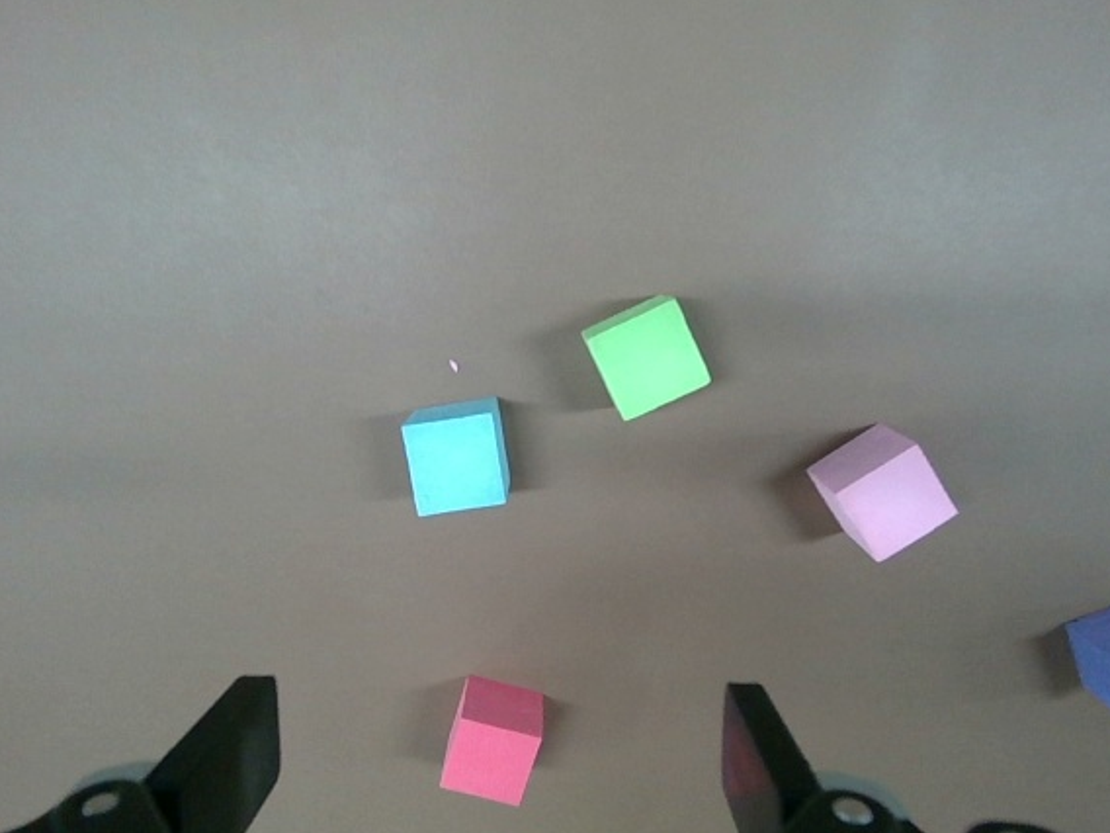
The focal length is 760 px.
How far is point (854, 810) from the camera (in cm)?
10.4
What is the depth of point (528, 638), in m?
0.583
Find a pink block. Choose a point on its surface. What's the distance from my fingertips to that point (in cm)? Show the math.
Where the fingertips would meet: pixel (501, 721), depth ~ 16.4 cm
Pink block: pixel (497, 730), depth ~ 54.0 cm
Forward = object depth - fingertip depth = 54.0 - 16.4 = 37.6 cm
Right of the fingertips ~ -2.7 cm
Down from the fingertips ~ 14.9 cm
Total distance = sqrt(forward**2 + right**2 + down**2) = sqrt(37.6**2 + (-2.7)**2 + 14.9**2) = 40.5 cm
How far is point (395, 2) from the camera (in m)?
0.478
